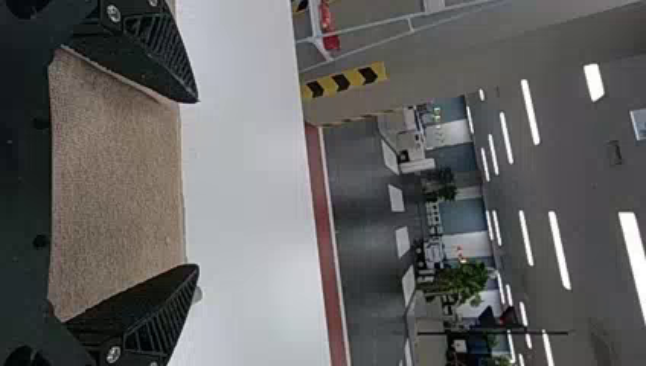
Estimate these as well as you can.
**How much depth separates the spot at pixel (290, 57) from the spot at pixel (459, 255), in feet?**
29.2 ft.

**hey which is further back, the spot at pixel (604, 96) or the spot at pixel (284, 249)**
The spot at pixel (604, 96).

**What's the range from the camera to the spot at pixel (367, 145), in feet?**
17.9 ft.

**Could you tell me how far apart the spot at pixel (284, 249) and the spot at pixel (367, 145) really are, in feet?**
16.6 ft.

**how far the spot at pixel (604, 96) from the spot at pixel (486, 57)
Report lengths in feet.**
7.0 ft.

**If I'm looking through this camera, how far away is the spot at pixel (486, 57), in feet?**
6.8 ft.

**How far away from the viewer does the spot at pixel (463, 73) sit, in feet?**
7.5 ft.

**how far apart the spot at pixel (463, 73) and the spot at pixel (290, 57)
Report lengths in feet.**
6.7 ft.

